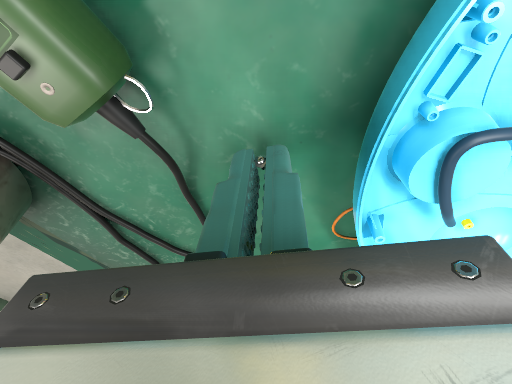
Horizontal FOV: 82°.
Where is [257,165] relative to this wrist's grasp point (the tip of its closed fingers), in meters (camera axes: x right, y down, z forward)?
(-0.003, 0.002, -0.009)

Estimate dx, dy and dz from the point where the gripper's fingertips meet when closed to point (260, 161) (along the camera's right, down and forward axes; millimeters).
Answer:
(-1, 0, -10)

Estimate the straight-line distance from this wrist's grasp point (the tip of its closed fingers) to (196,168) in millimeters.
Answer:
47

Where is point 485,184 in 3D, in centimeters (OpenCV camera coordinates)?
(10.6, -0.3, 13.5)

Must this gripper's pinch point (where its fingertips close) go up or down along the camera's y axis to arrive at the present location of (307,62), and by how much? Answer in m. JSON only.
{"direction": "up", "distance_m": 0.044}

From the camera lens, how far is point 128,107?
5.10 inches

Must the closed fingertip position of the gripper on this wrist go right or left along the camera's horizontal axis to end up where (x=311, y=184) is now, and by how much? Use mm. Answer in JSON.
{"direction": "right", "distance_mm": 31}

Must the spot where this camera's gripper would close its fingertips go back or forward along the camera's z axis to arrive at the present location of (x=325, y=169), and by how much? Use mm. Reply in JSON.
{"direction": "forward", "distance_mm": 23}

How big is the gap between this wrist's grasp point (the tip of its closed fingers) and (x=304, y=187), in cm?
4.4

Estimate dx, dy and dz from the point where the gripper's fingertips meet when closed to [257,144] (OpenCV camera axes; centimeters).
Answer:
(-0.3, -1.2, 1.2)

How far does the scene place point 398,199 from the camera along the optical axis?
0.168 meters

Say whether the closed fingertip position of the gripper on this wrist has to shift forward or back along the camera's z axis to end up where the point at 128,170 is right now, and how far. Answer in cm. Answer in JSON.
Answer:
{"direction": "forward", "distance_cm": 2.7}

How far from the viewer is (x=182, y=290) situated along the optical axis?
63mm

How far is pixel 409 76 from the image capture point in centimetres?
9.8

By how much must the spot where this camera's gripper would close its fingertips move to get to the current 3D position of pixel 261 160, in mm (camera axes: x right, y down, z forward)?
(-1, -1, -10)

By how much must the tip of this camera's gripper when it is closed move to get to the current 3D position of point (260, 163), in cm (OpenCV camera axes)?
(-0.1, 0.1, -1.0)

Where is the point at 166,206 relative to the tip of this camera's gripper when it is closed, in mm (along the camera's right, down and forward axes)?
(-65, 25, 49)
